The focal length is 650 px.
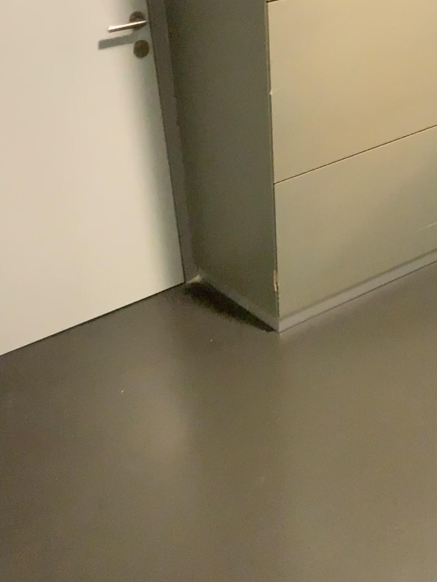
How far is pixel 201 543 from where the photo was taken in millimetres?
1623

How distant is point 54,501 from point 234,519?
49 centimetres

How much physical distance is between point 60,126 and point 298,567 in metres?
1.43

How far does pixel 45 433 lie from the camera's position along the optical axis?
6.46ft

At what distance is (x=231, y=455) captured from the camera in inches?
72.9

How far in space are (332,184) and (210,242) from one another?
512 millimetres

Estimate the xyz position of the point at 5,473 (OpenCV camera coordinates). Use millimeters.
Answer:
(-603, 519, 1854)

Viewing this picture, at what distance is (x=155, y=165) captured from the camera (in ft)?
7.52

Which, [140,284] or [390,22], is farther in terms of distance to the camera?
[140,284]

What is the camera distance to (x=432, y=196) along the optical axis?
7.78 ft

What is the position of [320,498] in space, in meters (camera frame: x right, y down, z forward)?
(0.26, 0.54, 1.71)

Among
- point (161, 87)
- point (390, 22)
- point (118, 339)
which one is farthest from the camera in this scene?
point (118, 339)

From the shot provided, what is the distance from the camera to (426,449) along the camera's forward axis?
181 centimetres

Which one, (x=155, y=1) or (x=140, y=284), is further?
(x=140, y=284)

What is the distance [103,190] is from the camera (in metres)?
2.21

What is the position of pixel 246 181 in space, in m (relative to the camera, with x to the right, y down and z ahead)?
(0.09, -0.34, 2.01)

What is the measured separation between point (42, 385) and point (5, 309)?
0.98 feet

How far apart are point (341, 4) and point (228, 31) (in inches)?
12.7

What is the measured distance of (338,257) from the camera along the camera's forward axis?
227 centimetres

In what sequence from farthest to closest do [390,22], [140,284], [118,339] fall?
[140,284] → [118,339] → [390,22]

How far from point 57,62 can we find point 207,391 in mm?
1111

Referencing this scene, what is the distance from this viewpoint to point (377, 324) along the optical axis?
2.29 m

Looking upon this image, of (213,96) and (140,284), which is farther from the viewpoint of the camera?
(140,284)
